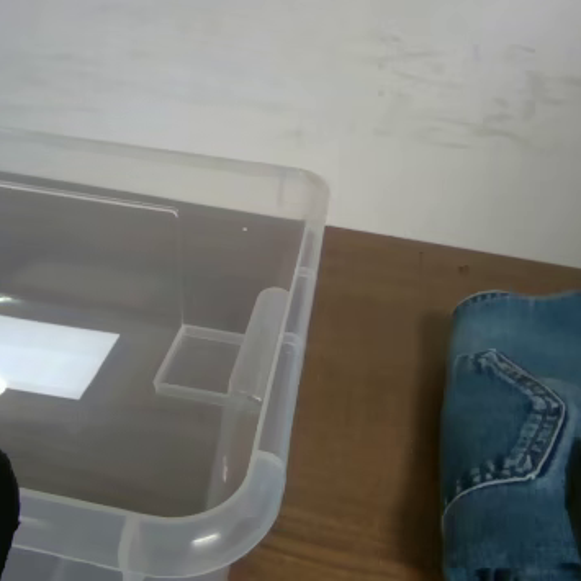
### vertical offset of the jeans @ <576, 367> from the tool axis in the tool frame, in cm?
down by 11.2 cm

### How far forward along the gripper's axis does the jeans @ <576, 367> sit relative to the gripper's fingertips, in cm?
approximately 20.7 cm

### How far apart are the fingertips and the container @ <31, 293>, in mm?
approximately 377 mm

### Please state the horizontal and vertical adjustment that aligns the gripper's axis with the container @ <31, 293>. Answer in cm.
left by 19.0 cm, then down by 11.0 cm

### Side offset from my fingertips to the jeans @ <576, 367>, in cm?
right by 19.1 cm

